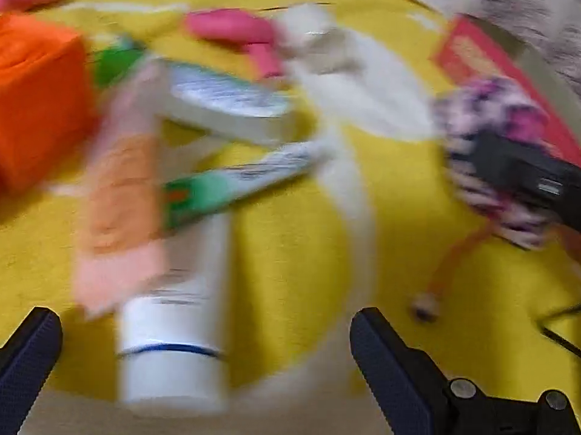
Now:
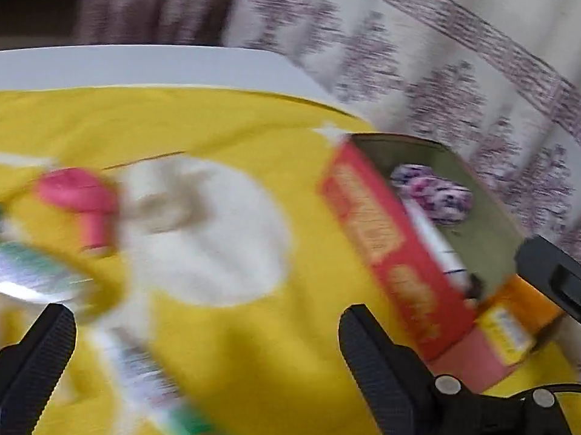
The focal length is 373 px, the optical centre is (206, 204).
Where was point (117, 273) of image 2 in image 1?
[304, 102]
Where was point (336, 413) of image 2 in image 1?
[512, 247]
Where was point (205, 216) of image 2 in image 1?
[356, 65]
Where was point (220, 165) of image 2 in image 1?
[350, 28]
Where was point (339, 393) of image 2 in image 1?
hidden
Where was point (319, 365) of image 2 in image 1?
hidden
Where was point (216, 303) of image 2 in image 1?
[399, 138]
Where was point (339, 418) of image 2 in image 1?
[515, 252]
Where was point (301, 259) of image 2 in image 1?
hidden
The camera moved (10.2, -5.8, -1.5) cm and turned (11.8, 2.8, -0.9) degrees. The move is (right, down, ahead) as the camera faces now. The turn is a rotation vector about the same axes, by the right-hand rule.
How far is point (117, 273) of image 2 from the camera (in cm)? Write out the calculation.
Same point in image 1: (304, 102)
Lens distortion: small
With the camera's turn undone = (304, 102) rotated by (-11.8, -2.8, 0.9) degrees = (283, 183)
Parallax in x = 283 - 117 = 166 px
Pixels from centre = 283 - 206 = 77 px
Depth = (focal length * move right - pixels from centre * move ahead) / parallax = (373 * 10.2 - 77 * (-1.5)) / 166 = (3804.6 - (-115.5)) / 166 = 3920.1 / 166 = 23.6 cm
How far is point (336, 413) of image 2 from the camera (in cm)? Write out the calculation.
Same point in image 1: (512, 247)
Lens distortion: too large to triangulate
Depth by eye ~ 18.4 cm
